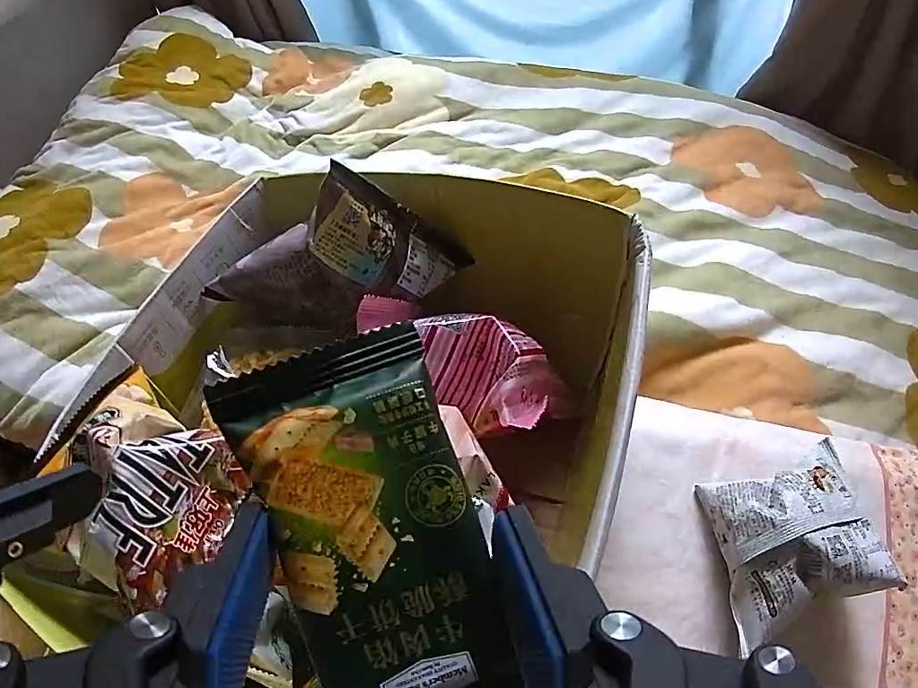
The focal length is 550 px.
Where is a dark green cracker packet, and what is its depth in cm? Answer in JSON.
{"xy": [380, 514], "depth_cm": 12.2}
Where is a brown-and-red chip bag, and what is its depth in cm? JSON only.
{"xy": [164, 496], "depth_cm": 19.2}
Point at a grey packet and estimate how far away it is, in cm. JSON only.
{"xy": [792, 532], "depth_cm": 23.7}
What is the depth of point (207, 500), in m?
0.194
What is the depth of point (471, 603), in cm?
11.8
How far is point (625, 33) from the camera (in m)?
1.130
